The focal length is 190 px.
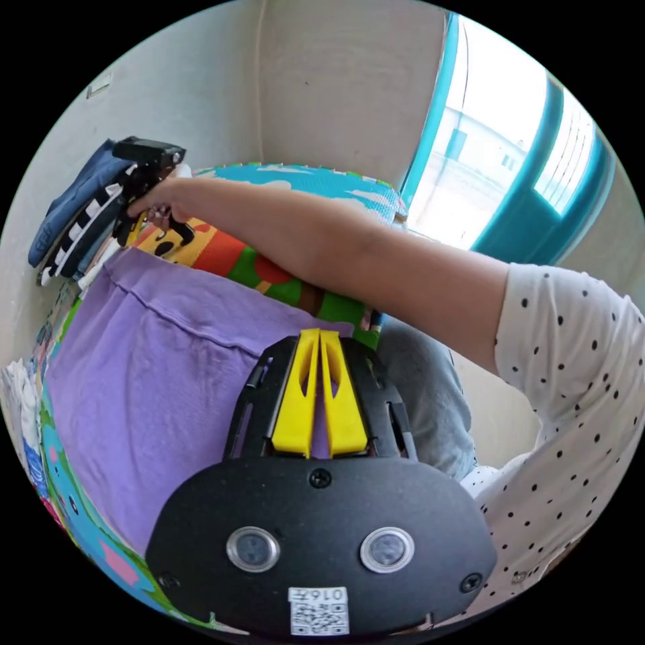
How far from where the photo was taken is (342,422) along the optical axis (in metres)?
0.068

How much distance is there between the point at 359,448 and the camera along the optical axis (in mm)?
59

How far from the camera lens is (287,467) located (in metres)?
0.047

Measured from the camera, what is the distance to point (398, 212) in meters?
0.346

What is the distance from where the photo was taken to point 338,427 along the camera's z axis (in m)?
0.066

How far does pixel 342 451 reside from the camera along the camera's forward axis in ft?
0.195

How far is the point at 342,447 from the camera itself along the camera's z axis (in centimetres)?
5.9
